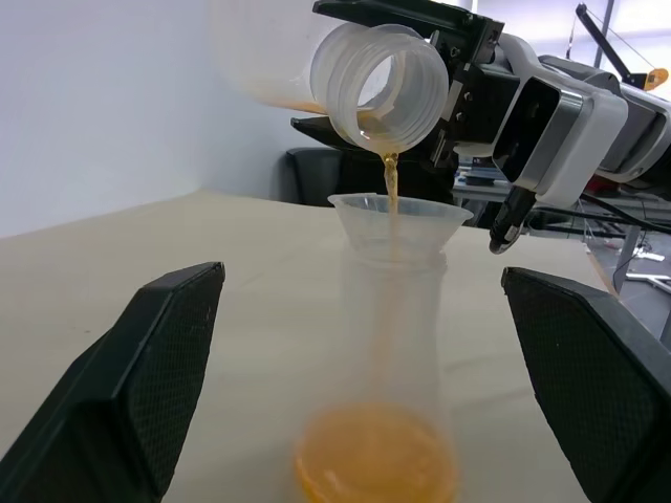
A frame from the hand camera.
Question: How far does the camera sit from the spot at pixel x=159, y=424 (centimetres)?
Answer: around 6.5 centimetres

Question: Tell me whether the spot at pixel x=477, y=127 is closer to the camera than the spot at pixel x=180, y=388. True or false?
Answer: false

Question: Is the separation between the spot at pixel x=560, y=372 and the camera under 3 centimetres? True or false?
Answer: false

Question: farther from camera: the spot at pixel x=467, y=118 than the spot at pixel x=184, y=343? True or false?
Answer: true

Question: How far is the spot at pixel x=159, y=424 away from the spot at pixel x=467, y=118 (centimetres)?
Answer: around 17.1 centimetres

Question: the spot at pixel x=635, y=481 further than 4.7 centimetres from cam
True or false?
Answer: true

